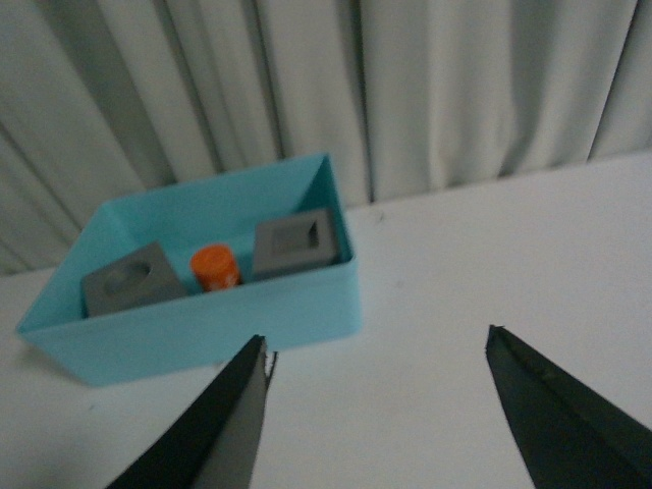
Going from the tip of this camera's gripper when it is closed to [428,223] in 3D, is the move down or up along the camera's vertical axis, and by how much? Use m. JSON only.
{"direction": "up", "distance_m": 0.054}

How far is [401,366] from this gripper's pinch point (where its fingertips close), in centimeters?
28.7

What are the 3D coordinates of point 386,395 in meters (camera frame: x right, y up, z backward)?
(0.052, -0.127, -0.351)

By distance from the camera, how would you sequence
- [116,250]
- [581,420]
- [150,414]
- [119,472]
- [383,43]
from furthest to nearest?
[116,250] > [383,43] > [150,414] > [119,472] > [581,420]

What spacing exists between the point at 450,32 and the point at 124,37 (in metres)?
0.360

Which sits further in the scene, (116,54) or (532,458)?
(116,54)

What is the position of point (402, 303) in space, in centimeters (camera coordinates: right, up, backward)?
(7.9, -5.6, -42.2)

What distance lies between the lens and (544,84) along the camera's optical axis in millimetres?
521

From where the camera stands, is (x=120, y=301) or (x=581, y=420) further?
(x=120, y=301)

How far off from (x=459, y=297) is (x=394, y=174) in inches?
9.22

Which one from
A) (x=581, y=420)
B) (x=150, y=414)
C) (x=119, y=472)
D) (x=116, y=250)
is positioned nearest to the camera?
(x=581, y=420)

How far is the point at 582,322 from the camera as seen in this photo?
14.47 inches

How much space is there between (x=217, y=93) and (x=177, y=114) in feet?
0.191

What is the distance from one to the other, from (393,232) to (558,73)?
0.295 metres

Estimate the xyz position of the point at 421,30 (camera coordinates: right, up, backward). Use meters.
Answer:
(0.106, 0.246, -0.451)

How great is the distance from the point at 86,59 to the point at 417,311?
0.469 metres

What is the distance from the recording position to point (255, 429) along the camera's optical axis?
0.296ft

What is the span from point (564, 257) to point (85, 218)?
63.0cm

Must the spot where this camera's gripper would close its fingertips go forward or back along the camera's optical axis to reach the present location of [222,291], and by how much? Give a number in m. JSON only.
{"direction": "forward", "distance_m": 0.258}

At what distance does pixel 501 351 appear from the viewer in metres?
0.093

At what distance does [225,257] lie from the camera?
0.433m

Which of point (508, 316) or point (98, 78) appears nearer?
point (508, 316)

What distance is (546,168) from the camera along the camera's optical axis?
53.8cm

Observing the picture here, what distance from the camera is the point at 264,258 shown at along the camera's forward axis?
411mm

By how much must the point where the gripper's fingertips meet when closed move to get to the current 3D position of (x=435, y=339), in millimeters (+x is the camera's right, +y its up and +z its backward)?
(95, -63, -281)

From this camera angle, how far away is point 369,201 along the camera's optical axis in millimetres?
554

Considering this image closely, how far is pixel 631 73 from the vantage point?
520mm
